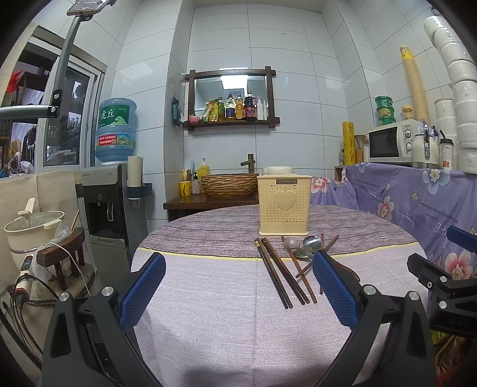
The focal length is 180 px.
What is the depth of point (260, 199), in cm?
46.3
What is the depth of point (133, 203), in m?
0.897
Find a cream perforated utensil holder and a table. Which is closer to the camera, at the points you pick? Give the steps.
Cream perforated utensil holder: at (284, 204), depth ~ 45.3 cm
Table: at (208, 312), depth ~ 20.3 cm
Comparison: 20.3 < 45.3
Answer: table
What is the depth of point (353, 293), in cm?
6.2
